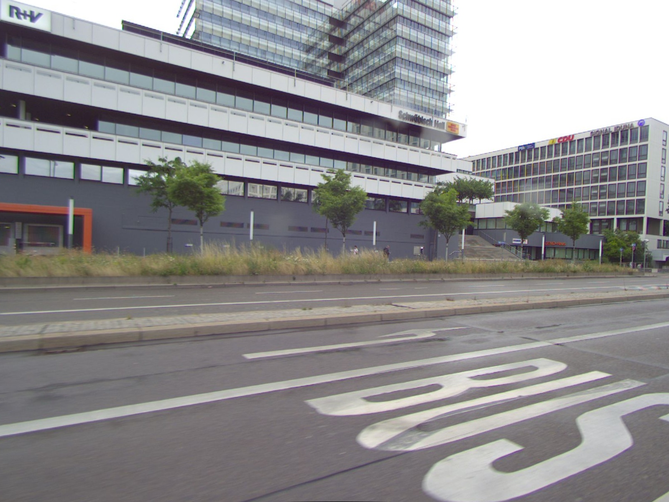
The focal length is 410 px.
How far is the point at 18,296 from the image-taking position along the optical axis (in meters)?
12.5

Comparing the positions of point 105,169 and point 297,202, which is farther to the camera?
point 297,202

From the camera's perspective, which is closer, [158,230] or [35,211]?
[35,211]

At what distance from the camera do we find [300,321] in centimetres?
820

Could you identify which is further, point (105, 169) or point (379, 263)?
point (105, 169)

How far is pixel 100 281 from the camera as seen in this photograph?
54.0ft

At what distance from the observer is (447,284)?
2143cm

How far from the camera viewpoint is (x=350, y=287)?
17.9 m

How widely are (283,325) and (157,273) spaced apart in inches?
473

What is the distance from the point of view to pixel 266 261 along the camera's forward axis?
2088cm

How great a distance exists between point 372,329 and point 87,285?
1295cm

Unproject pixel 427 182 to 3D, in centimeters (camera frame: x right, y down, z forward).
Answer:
(1194, -843, 5235)

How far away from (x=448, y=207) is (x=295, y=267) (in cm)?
1372

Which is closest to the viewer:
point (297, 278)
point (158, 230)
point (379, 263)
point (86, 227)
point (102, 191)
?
point (297, 278)

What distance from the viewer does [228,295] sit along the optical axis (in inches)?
547

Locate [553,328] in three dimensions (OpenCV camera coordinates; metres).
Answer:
(4.60, 1.57, 8.56)

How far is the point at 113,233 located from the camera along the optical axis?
117 ft

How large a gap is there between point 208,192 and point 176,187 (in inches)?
62.0

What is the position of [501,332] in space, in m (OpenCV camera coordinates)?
(3.21, 1.51, 7.87)

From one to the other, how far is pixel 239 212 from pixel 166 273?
23.8 metres

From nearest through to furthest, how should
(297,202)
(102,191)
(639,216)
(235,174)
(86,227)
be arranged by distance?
(86,227)
(102,191)
(235,174)
(297,202)
(639,216)

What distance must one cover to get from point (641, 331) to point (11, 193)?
39.6m

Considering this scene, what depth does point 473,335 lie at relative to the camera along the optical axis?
7.65 metres
